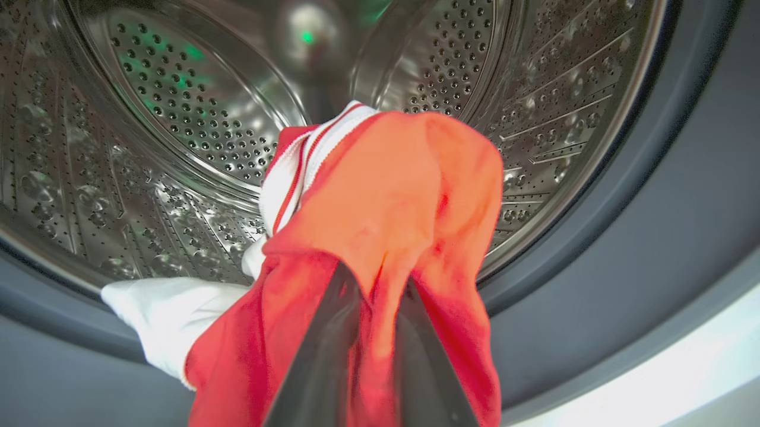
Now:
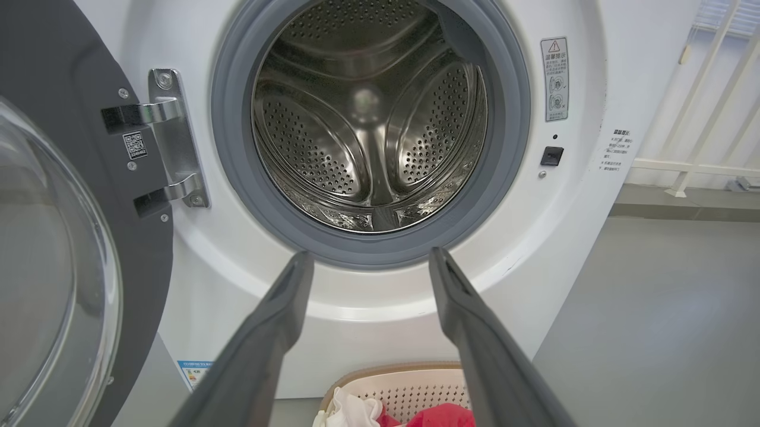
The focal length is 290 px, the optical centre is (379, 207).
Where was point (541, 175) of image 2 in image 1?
out of view
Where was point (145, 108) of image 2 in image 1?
out of view
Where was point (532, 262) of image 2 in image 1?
out of view
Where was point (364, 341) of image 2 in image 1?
out of view
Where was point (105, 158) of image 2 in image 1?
out of view
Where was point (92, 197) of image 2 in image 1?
out of view
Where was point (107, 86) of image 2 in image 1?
out of view
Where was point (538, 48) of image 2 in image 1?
out of view
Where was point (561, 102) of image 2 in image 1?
out of view
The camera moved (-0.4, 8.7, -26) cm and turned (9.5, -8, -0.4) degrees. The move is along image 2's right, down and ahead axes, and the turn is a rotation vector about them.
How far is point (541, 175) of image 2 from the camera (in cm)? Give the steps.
Same point in image 1: out of view, so can't triangulate
Depth ≈ 32.7 cm
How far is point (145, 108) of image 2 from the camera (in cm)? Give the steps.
Same point in image 1: out of view, so can't triangulate
Depth ≈ 22.6 cm
